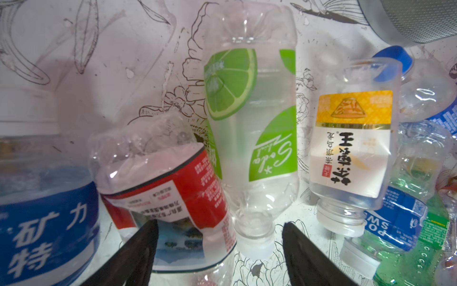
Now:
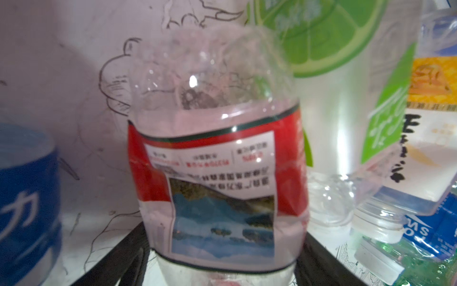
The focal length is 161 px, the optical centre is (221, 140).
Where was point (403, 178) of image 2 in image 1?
[350, 181]
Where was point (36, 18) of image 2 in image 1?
[90, 104]
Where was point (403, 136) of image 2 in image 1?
[346, 149]
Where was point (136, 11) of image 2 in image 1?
[145, 90]
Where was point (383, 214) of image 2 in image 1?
[347, 213]
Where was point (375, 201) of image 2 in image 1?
[338, 202]
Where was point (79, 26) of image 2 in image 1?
[113, 104]
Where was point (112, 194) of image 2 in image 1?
hidden
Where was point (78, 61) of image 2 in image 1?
[112, 124]
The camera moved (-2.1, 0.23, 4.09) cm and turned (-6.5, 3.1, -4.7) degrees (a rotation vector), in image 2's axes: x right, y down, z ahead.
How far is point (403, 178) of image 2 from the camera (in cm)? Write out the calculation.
Match in image 1: (350, 181)
Lens distortion: small
Without the rotation = (350, 181) rotated by (6.5, -3.1, 4.7) degrees = (331, 170)
Parallax in x = 331 - 403 = -72 px
Pixels from centre = 331 - 221 = 110 px
Depth = (focal length * move right - pixels from centre * move ahead) / parallax = (161 * (-2.1) - 110 * 4.09) / (-72) = (-338.1 - 449.9) / (-72) = -788 / (-72) = 10.9 cm
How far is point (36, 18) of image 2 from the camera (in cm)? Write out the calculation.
Match in image 1: (90, 104)
Lens distortion: small, but non-square pixels can throw off triangulation
Depth: about 6.5 cm
